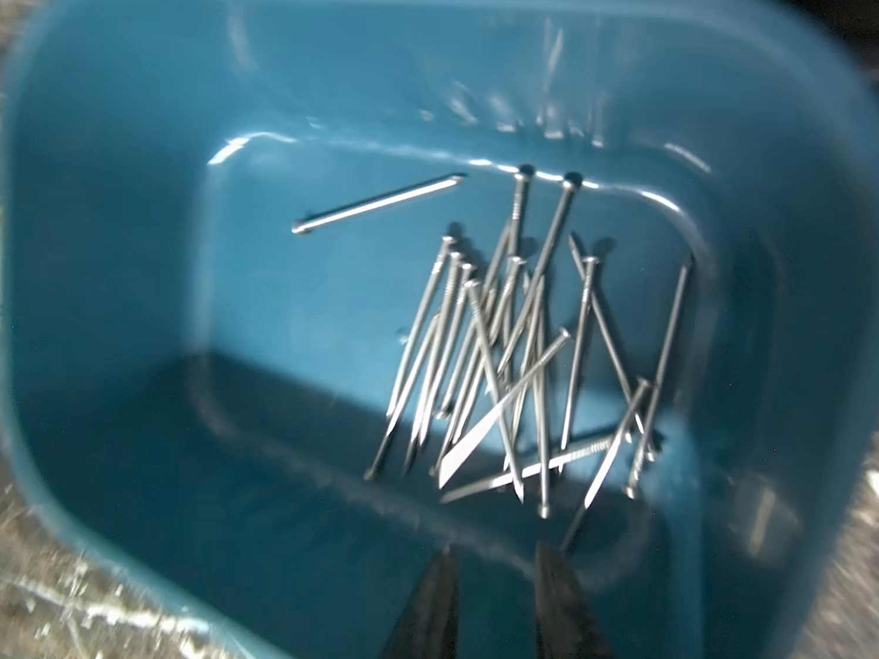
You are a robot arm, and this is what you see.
Operator: In order to align with the nail at <389, 199>, should the arm translate left or right?
a: left
b: right
Robot: a
Operator: Ignoring left-right and up-down, how far ahead of the fingers along the gripper's axis is the nail at <389, 199>?
a: 5.3 centimetres
b: 18.7 centimetres
c: 35.2 centimetres
d: 10.0 centimetres
Robot: d
Operator: In the gripper's own frame, what's the up/down move from the current aim to the nail at <389, 199>?
a: 6.4 centimetres down
b: 6.4 centimetres up
Robot: b
